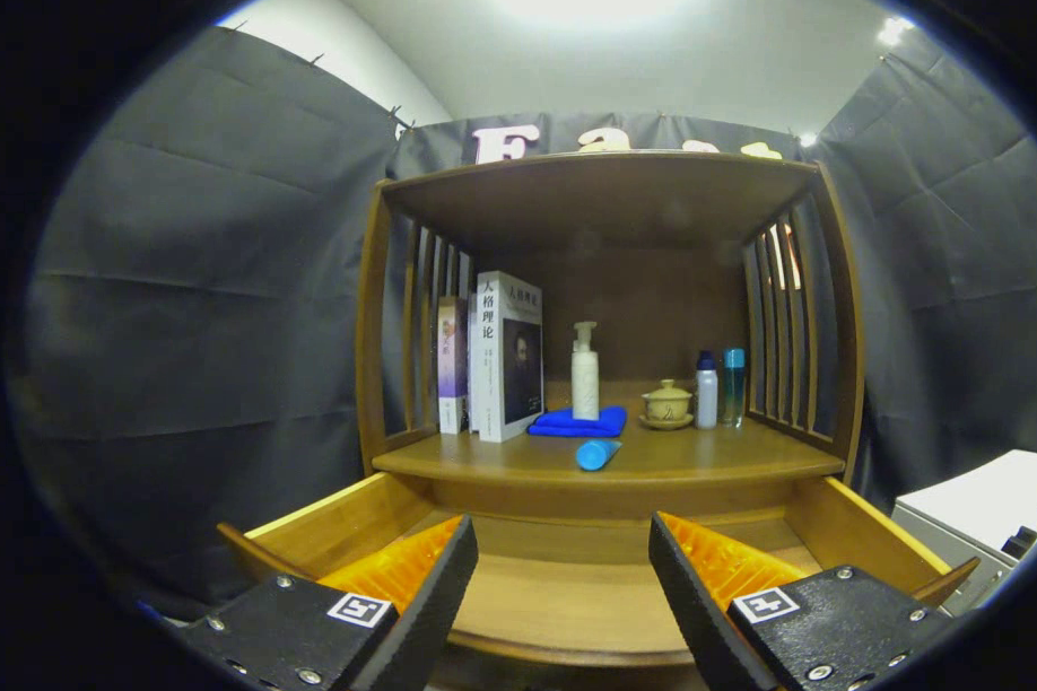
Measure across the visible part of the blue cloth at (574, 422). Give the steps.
Real size ≈ 13.6 cm
Edges: (536, 422), (626, 422)
Apparent size = 626 - 536 = 90 px
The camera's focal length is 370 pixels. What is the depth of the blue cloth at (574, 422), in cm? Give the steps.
Distance = focal length · real size / apparent size = 370 · 13.6 / 90 = 55.9 cm
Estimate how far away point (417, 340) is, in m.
0.498
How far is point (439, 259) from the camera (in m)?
0.564
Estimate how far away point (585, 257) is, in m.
0.690
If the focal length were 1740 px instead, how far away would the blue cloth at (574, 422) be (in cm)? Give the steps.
Distance = focal length · real size / apparent size = 1740 · 13.6 / 90 = 262.9 cm
